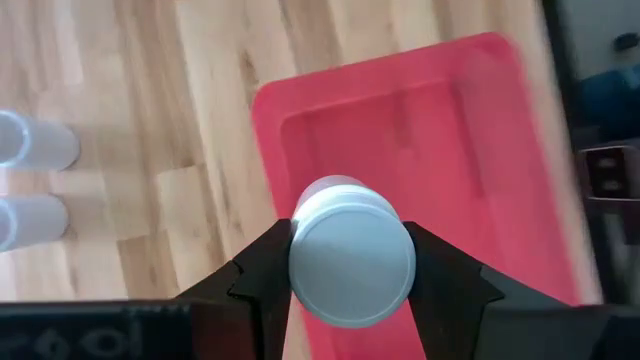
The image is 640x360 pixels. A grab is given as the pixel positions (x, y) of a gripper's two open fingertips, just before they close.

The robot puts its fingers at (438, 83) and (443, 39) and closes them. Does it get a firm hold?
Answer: Yes

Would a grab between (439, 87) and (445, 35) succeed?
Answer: Yes

